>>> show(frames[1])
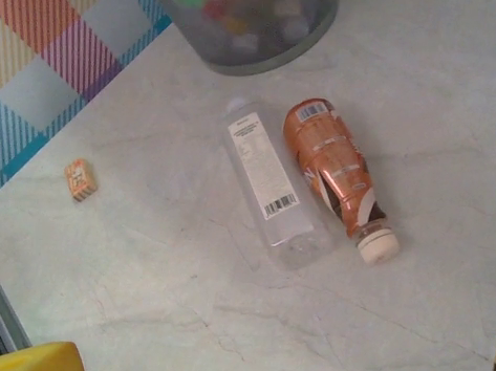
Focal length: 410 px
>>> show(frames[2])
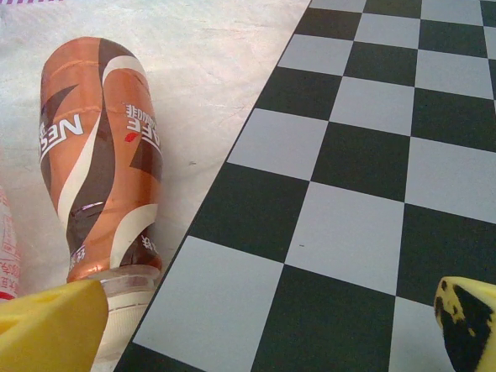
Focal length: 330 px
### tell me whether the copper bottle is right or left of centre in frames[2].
Left

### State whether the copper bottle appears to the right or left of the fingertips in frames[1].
Right

